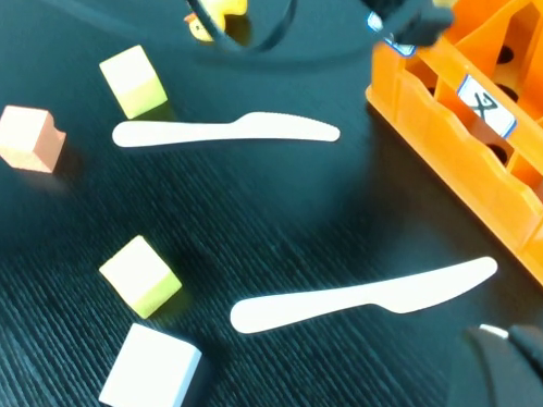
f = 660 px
How far away from the viewer does the surface at 153,392 sit? A rough figure will do. -> 16 inches
How far away from the viewer does the surface at 486,200 sit? A rough figure will do. -> 17 inches
How far away from the viewer does the surface at 445,322 sit? A rough figure will do. -> 17 inches
